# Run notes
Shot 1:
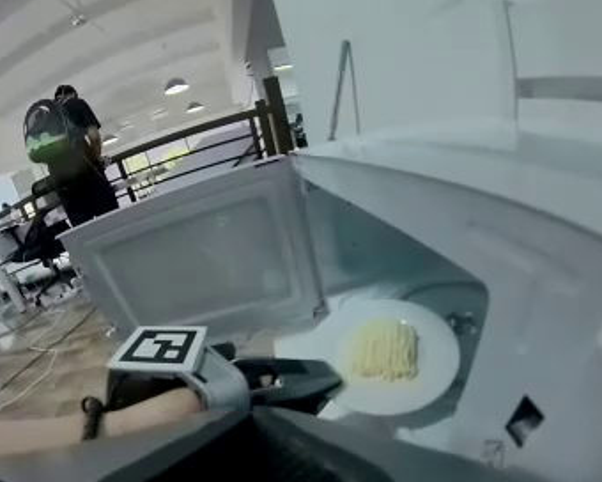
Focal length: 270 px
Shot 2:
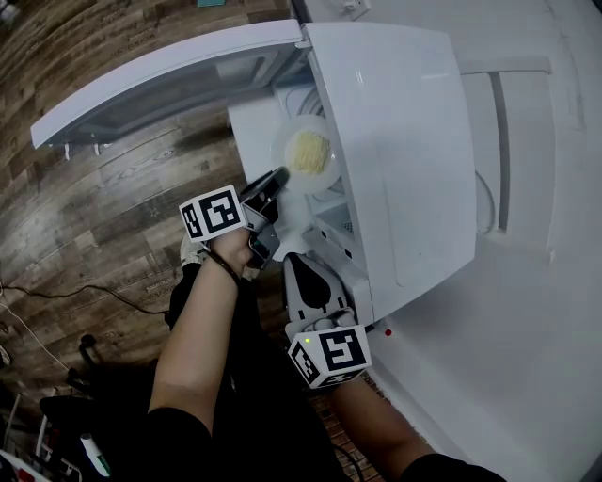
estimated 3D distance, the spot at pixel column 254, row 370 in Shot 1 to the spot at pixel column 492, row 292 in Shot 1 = 17.9 centimeters
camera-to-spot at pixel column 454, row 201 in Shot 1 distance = 9.0 centimeters
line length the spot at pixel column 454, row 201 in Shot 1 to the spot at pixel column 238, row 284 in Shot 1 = 32.2 centimeters
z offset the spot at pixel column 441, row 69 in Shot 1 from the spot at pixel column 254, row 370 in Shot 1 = 25.6 centimeters
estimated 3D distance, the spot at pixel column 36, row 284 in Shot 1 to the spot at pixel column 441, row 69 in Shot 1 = 334.9 centimeters
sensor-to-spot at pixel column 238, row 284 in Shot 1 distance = 36.9 centimeters
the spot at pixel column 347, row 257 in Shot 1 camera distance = 37.6 centimeters
